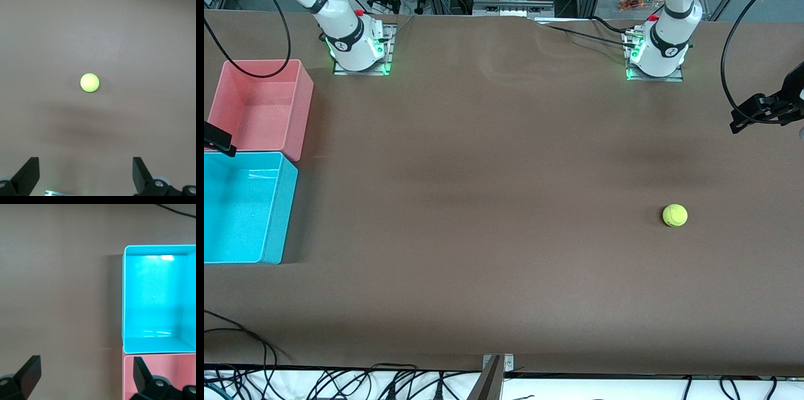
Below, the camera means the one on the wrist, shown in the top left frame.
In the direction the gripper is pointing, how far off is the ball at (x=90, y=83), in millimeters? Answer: That'd be 392 mm.
